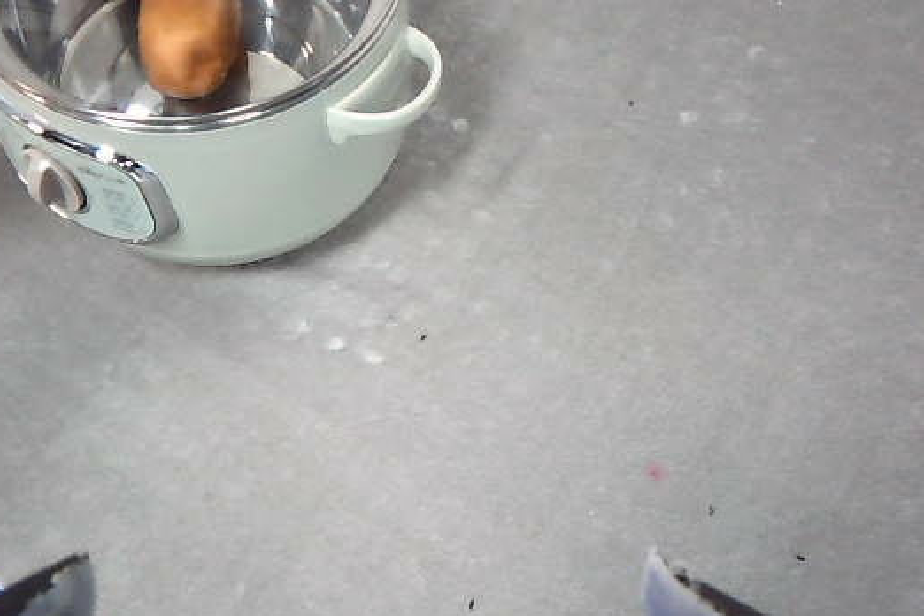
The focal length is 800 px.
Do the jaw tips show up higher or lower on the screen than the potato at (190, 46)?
lower

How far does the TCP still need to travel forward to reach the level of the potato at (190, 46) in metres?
0.372

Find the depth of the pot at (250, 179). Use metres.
0.422

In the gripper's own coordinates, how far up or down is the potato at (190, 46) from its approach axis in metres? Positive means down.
-0.106

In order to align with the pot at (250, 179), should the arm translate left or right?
left

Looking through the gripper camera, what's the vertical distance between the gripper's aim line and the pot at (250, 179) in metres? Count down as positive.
-0.039

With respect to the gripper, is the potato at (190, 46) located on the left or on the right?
left

